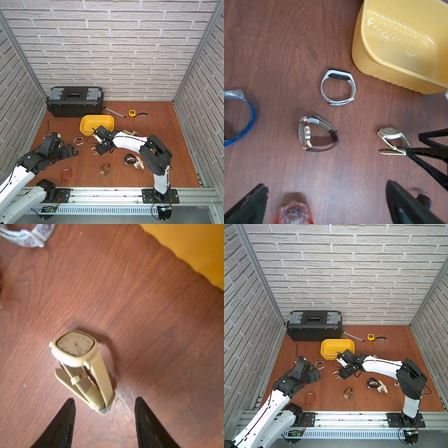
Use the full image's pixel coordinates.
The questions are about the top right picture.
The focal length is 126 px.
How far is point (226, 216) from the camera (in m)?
0.062
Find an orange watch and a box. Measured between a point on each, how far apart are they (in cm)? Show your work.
Orange watch: pixel (294, 213), depth ~ 18.1 cm
Box: pixel (404, 48), depth ~ 29.4 cm
Offset across the image ~ 35.8 cm
Depth offset = 29.4 - 18.1 = 11.3 cm
Straight-line distance = sqrt(offset across the image**2 + depth offset**2) = sqrt(35.8**2 + 11.3**2) = 37.5 cm
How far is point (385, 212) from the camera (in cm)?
24.0
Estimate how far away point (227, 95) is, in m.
0.176
